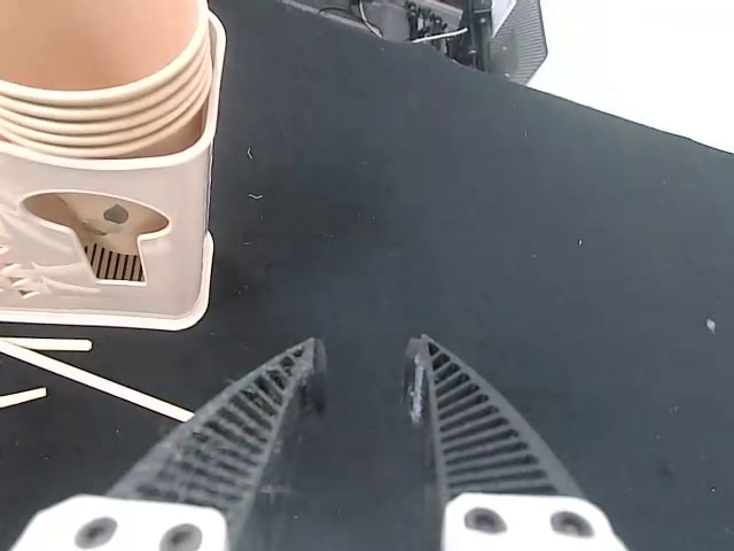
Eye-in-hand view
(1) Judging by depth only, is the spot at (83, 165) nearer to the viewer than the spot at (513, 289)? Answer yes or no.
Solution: Yes.
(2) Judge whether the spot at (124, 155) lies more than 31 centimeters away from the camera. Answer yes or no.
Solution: No.
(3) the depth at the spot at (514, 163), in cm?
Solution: 40.5 centimeters or so.
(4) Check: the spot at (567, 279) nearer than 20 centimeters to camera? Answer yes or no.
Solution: No.
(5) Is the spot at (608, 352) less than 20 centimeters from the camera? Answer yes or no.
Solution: No.
